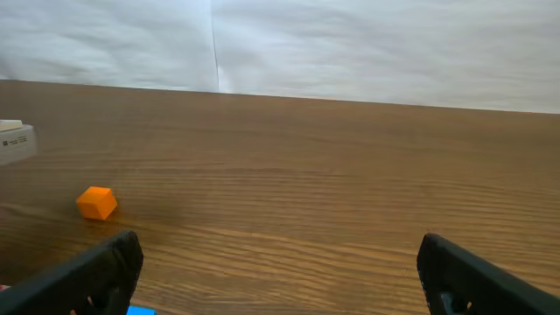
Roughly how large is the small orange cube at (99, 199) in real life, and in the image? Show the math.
Actual span ≈ 4.2 cm
Edge pixels: (84, 216), (110, 189)
Span in the image = √((110 − 84)² + (216 − 189)²) = 37 px
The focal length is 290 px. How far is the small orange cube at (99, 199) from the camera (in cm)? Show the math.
Distance from the camera = focal length × actual span / span in the image = 290 × 4.2 / 37 = 32.9 cm
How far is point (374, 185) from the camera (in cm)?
38.3
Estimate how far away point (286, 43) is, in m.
0.565
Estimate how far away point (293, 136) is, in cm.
49.1
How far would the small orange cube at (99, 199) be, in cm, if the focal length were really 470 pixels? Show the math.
Distance from the camera = focal length × actual span / span in the image = 470 × 4.2 / 37 = 53.4 cm
